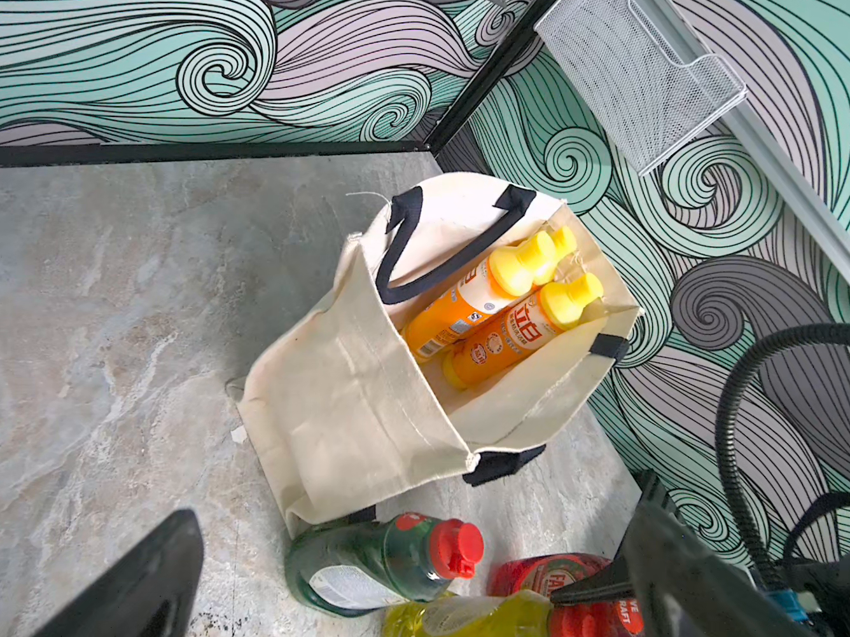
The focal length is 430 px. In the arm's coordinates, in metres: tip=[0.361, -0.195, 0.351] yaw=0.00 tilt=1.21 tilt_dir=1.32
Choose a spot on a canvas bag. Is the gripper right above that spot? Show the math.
Canvas bag: pixel (355, 435)
Going straight down, the gripper lands at: (165, 605)
Error right in the picture ≈ 0.069 m
Error up in the picture ≈ 0.085 m
Picture right, in the arm's axes = (cos(yaw), sin(yaw)) = (cos(0.00), sin(0.00)) = (1.000, 0.000)
Picture up, in the arm's axes = (-sin(yaw), cos(yaw)) = (0.000, 1.000)
Move = error right × picture right + error up × picture up = 0.069 × (1.000, 0.000) + 0.085 × (0.000, 1.000) = (0.069, 0.085) m
Target = tip + move = (0.361, -0.195) + (0.069, 0.085) = (0.430, -0.110) m
Distance to move = √(0.069² + 0.085²) = 0.109 m
Lined up (within 0.02 m)? 0.109 ≥ 0.02, so no
